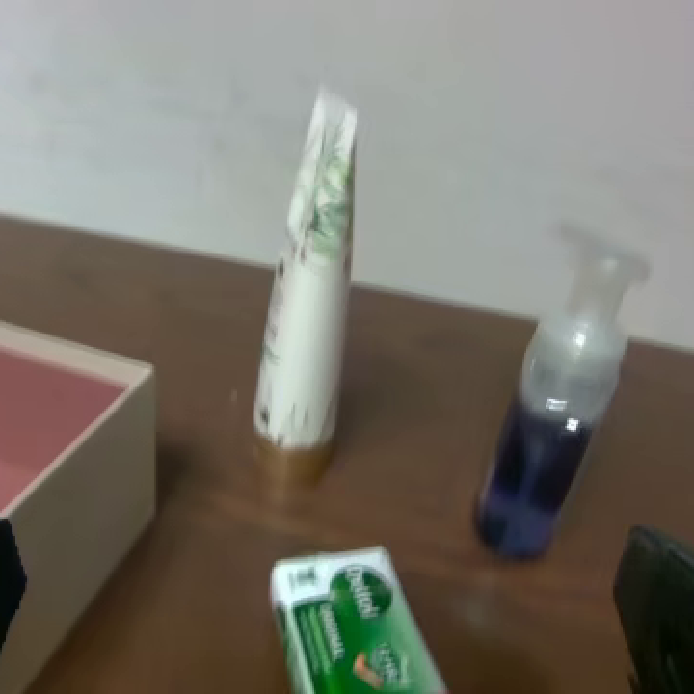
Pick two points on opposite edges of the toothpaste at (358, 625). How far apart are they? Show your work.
Actual size ≈ 5.5 cm
Opposite edges: (281, 637), (411, 618)
Size in pixels = √((411 - 281)² + (637 - 618)²) = 131 px
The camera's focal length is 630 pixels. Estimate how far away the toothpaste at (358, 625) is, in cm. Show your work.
Distance from the camera = focal length · actual size / size in pixels = 630 · 5.5 / 131 = 26.5 cm
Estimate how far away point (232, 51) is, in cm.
54.7
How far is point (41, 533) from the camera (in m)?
0.223
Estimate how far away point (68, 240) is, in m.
0.636
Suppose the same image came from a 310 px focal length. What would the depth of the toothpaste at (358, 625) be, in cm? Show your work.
Distance from the camera = focal length · actual size / size in pixels = 310 · 5.5 / 131 = 13.0 cm
